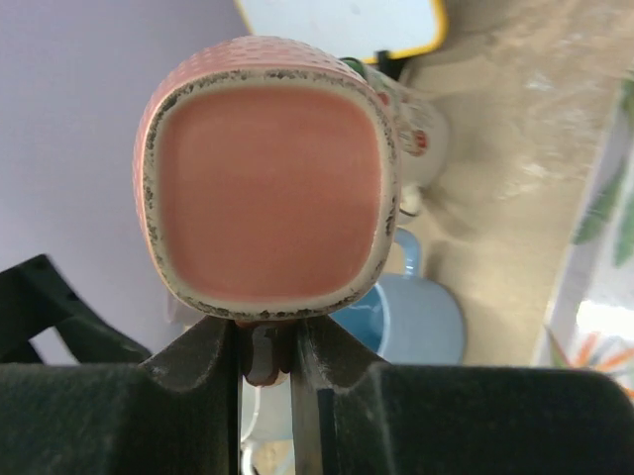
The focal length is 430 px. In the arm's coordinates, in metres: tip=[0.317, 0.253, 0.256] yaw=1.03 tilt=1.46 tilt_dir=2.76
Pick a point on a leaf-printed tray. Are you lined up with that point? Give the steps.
Leaf-printed tray: at (612, 333)
Where the gripper would land if it went straight down: (587, 363)
Offset right in the image ≈ 0.019 m
Offset up in the image ≈ 0.015 m
Image right, in the arm's axes = (cos(yaw), sin(yaw)) = (cos(1.03), sin(1.03)) = (0.515, 0.857)
Image up, in the arm's axes = (-sin(yaw), cos(yaw)) = (-0.857, 0.515)
Move = offset right × image right + offset up × image up = 0.019 × (0.515, 0.857) + 0.015 × (-0.857, 0.515) = (-0.003, 0.024) m
Goal = tip + move = (0.317, 0.253) + (-0.003, 0.024) = (0.314, 0.277) m
Length of the move = √((-0.003)² + 0.024²) = 0.024 m
Lined up (within 0.02 m)? 0.024 ≥ 0.02, so no
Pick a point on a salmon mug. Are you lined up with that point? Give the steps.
Salmon mug: at (268, 178)
Where the gripper would land if it went straight down: (587, 363)
Offset right in the image ≈ 0.061 m (measured in the arm's xy plane; from this camera angle, the point appears left of the landing spot)
Offset up in the image ≈ -0.006 m (measured in the arm's xy plane; from this camera angle, the point appears above the landing spot)
Image right, in the arm's axes = (cos(yaw), sin(yaw)) = (cos(1.03), sin(1.03)) = (0.515, 0.857)
Image up, in the arm's axes = (-sin(yaw), cos(yaw)) = (-0.857, 0.515)
Move = offset right × image right + offset up × image up = 0.061 × (0.515, 0.857) + (-0.006) × (-0.857, 0.515) = (0.037, 0.049) m
Goal = tip + move = (0.317, 0.253) + (0.037, 0.049) = (0.354, 0.302) m
Length of the move = √(0.037² + 0.049²) = 0.061 m
Lined up (within 0.02 m)? 0.061 ≥ 0.02, so no
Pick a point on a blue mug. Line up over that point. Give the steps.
Blue mug: at (405, 322)
Where the gripper would land if it went straight down: (587, 363)
Offset right in the image ≈ -0.080 m
Offset up in the image ≈ 0.037 m
Image right, in the arm's axes = (cos(yaw), sin(yaw)) = (cos(1.03), sin(1.03)) = (0.515, 0.857)
Image up, in the arm's axes = (-sin(yaw), cos(yaw)) = (-0.857, 0.515)
Move = offset right × image right + offset up × image up = -0.080 × (0.515, 0.857) + 0.037 × (-0.857, 0.515) = (-0.073, -0.050) m
Goal = tip + move = (0.317, 0.253) + (-0.073, -0.050) = (0.244, 0.203) m
Length of the move = √((-0.073)² + (-0.050)²) = 0.088 m
Lined up before moving (within 0.02 m)? 0.088 ≥ 0.02, so no
